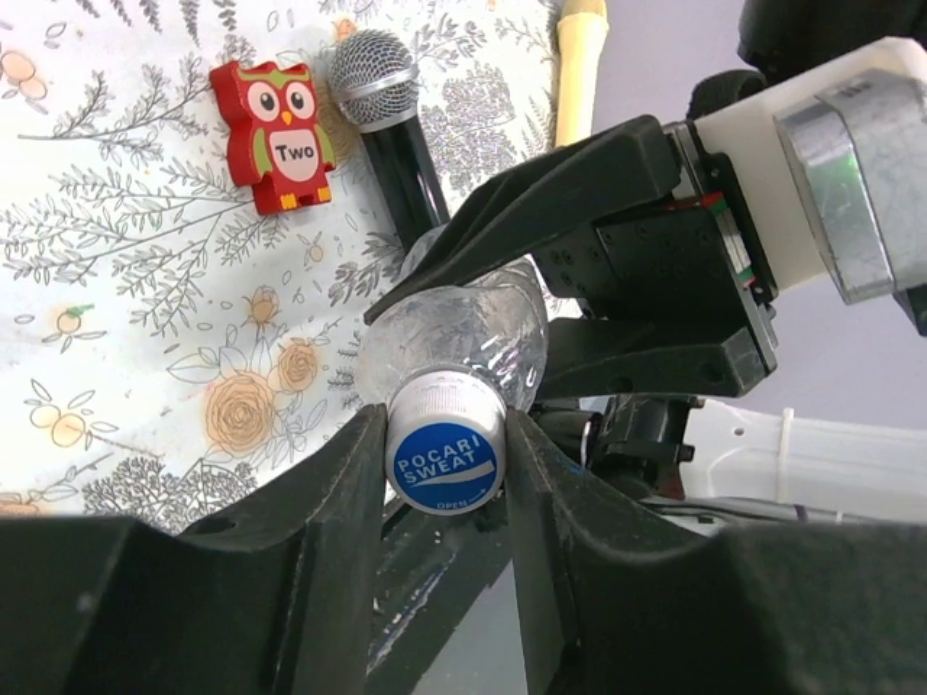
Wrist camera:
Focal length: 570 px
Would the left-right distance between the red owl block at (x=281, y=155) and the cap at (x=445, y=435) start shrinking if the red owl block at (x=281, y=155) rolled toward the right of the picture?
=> yes
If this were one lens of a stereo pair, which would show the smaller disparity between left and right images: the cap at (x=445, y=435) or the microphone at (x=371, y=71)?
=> the microphone
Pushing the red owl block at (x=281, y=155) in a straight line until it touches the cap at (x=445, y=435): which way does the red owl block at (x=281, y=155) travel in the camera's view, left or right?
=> right
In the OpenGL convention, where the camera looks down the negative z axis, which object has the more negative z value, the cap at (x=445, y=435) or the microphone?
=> the microphone
